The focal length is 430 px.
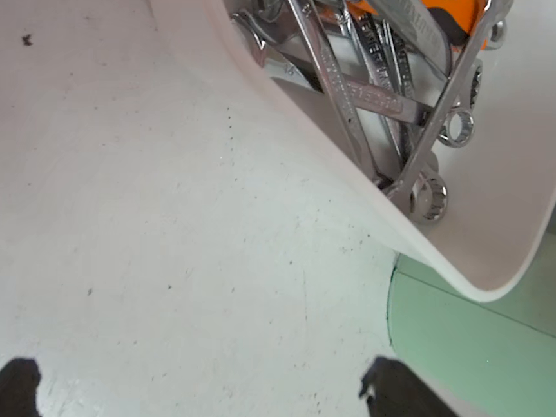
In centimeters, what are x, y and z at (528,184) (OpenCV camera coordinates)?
(13.9, -1.6, 27.6)

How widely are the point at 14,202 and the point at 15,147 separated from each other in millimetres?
19

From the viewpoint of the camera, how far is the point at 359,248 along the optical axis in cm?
27.4

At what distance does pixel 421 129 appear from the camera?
251 mm

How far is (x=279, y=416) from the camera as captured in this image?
0.26m

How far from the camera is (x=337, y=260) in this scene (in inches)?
10.37

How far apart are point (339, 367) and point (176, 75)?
190 mm

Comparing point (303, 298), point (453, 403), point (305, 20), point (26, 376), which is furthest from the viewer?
point (453, 403)

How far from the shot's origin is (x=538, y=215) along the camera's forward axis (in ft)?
0.87

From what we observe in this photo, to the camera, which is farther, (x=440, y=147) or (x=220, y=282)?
(x=440, y=147)

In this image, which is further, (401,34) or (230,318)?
(230,318)

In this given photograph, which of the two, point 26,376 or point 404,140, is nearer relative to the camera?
point 26,376

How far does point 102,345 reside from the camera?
18.0cm

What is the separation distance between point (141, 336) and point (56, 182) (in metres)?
0.07

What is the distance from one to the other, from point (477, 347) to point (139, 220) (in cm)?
19.9

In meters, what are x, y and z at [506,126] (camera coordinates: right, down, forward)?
(0.137, -0.050, 0.291)

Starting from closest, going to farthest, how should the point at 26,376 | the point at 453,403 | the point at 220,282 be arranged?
the point at 26,376
the point at 220,282
the point at 453,403

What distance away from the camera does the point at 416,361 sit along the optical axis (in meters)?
0.31

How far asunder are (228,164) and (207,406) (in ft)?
0.36

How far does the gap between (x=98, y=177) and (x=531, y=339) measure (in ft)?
0.75

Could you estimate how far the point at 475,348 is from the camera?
274 millimetres

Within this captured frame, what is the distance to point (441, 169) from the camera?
0.31 meters

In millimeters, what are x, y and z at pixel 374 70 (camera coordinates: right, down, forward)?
(49, -69, 233)
